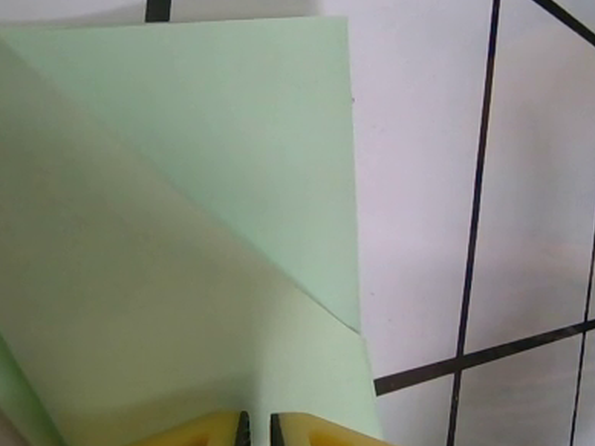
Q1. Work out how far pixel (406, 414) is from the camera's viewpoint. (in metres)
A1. Approximately 0.140 metres.

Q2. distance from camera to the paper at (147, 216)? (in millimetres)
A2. Approximately 80 millimetres.

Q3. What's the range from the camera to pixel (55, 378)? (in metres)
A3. The camera is 0.072 metres from pixel (55, 378).

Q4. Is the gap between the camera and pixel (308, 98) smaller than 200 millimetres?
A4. yep

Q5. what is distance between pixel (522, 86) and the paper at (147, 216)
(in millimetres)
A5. Best guess: 126 millimetres.

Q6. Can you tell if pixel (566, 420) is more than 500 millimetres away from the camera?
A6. nope

